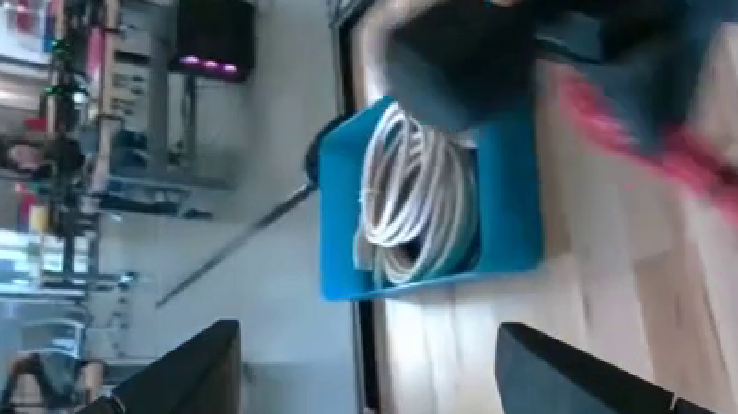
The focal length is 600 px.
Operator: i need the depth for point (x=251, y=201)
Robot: Looks like 346.2 centimetres.
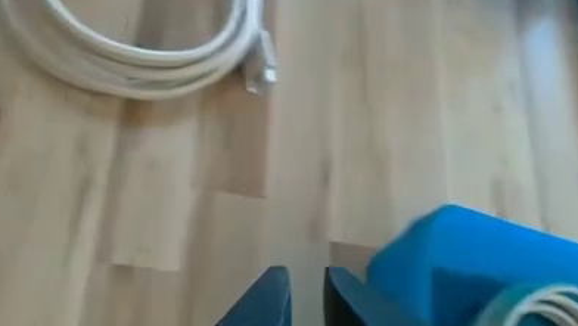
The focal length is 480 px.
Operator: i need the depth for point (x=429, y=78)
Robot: Looks like 37.7 centimetres.
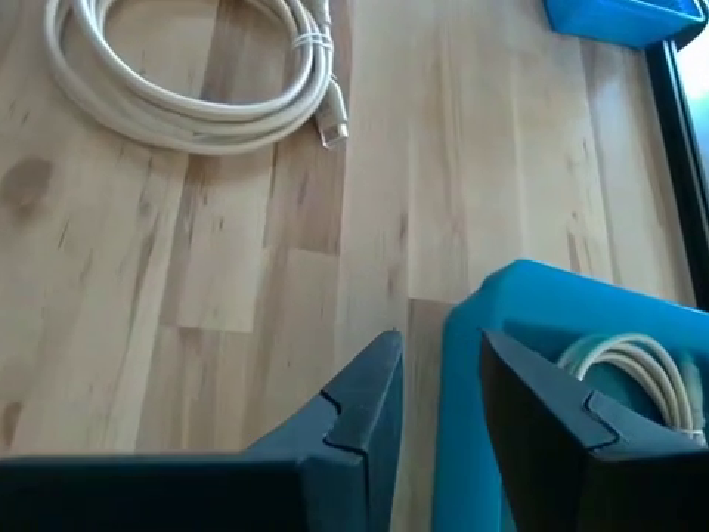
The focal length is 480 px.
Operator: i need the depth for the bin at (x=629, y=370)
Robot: Looks like 31.7 centimetres.
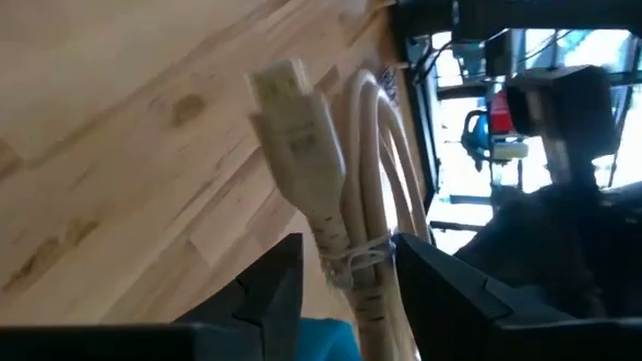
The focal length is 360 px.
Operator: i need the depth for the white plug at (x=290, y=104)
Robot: Looks like 9.2 centimetres.
